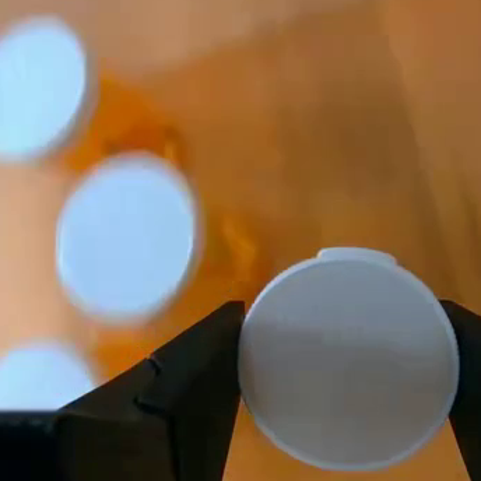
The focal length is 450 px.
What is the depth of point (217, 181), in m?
0.203
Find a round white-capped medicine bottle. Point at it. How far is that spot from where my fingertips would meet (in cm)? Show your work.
Where the fingertips would meet: pixel (344, 324), depth ≈ 11.0 cm
Round white-capped medicine bottle: pixel (348, 358), depth ≈ 8.7 cm
Ahead = object depth - fingertip depth = 8.7 - 11.0 = -2.3 cm
Right of the fingertips ≈ -0.1 cm
Down from the fingertips ≈ 0.3 cm
Distance = sqrt(ahead^2 + right^2 + down^2) = sqrt((-2.3)^2 + (-0.1)^2 + 0.3^2) = 2.3 cm
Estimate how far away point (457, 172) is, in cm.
17.6
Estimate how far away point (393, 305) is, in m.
0.086
